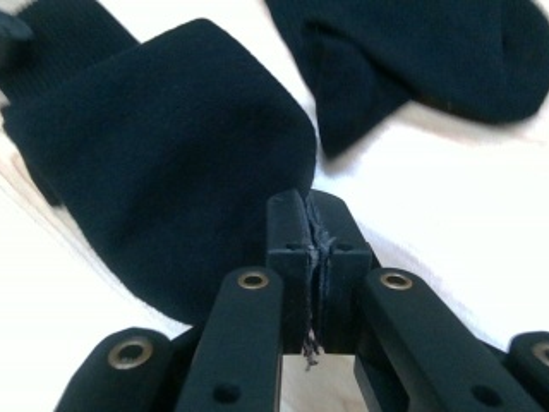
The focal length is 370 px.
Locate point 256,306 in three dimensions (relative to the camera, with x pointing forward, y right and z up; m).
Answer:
(0.066, -0.003, -0.018)

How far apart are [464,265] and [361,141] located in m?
0.07

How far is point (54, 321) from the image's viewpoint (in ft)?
0.48

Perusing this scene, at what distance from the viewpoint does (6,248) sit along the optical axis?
0.534 ft

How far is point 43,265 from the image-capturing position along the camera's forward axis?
15.7 centimetres

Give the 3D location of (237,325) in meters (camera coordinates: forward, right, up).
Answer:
(0.061, -0.006, -0.020)

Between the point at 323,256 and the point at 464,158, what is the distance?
0.11 meters

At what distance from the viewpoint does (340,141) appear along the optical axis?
0.533ft

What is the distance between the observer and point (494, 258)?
0.458 ft

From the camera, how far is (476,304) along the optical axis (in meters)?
0.13

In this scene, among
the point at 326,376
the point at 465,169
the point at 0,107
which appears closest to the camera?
the point at 326,376

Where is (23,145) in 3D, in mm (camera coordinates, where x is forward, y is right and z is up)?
(156, -108, 26)

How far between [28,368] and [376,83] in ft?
0.61

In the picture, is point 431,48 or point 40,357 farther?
point 431,48

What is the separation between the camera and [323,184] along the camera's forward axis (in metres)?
0.16

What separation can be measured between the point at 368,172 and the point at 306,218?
0.243 ft

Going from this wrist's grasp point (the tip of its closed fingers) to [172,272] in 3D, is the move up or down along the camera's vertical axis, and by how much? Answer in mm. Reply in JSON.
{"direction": "down", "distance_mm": 18}

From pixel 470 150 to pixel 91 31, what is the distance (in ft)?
0.68

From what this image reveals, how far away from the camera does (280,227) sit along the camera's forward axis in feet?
0.29

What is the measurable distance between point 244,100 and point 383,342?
124 millimetres

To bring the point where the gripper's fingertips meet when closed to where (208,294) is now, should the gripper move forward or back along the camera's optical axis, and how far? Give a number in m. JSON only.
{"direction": "forward", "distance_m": 0.021}

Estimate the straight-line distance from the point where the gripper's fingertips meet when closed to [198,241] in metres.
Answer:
0.05

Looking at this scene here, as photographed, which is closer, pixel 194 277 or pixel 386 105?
pixel 194 277

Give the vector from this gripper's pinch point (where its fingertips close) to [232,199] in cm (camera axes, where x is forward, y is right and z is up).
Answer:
(4.1, -2.3, 0.9)

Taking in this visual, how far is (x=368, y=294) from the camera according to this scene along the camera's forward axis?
0.236ft

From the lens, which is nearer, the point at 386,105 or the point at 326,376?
the point at 326,376

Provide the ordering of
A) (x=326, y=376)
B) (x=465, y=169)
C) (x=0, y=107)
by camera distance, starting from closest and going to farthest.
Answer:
(x=326, y=376), (x=465, y=169), (x=0, y=107)
